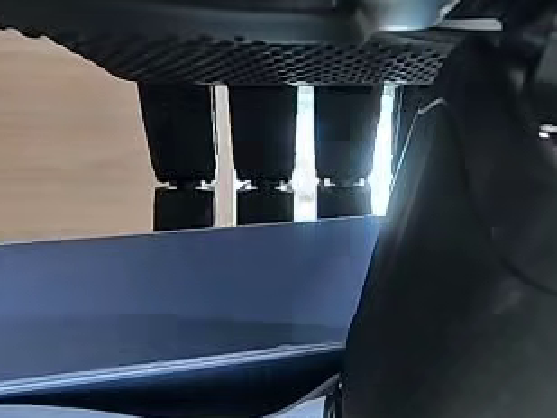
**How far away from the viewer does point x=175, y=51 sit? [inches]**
3.3 inches

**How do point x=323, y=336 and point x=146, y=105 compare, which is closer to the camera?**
Point x=323, y=336

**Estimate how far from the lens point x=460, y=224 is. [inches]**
2.4 inches

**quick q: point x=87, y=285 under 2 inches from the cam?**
No

